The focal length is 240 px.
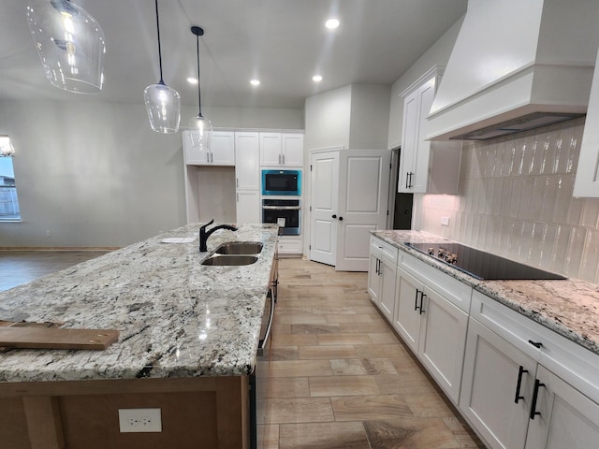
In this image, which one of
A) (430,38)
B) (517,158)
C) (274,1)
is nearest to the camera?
(517,158)

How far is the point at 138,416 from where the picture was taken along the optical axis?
70cm

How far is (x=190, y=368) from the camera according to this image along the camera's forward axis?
2.03 ft

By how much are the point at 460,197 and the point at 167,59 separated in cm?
391

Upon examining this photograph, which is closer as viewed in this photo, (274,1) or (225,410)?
(225,410)

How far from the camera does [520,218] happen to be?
1.71m

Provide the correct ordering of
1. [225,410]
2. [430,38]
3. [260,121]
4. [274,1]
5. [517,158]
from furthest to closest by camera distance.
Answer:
[260,121] > [430,38] > [274,1] > [517,158] > [225,410]

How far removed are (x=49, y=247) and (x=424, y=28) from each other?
757 cm

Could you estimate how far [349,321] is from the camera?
2590 millimetres

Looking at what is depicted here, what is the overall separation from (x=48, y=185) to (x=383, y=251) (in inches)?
261

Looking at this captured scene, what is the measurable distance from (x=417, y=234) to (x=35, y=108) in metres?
7.30

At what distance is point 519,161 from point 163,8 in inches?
131

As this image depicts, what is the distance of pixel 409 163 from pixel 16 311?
3.03 meters

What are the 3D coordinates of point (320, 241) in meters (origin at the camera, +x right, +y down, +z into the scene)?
(0.39, 0.32, 4.48)

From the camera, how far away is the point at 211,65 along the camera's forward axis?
3.35 meters

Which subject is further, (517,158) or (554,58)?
(517,158)

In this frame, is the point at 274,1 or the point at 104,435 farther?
the point at 274,1

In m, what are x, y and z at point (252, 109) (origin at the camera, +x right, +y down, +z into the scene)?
(-0.97, -2.36, 4.98)

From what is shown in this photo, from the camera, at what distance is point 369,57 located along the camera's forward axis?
3.11 metres

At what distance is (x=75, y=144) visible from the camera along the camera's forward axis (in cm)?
494

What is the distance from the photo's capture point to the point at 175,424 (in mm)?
714

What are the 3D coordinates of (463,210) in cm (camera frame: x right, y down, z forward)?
(154, -14, 227)

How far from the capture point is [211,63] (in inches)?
129
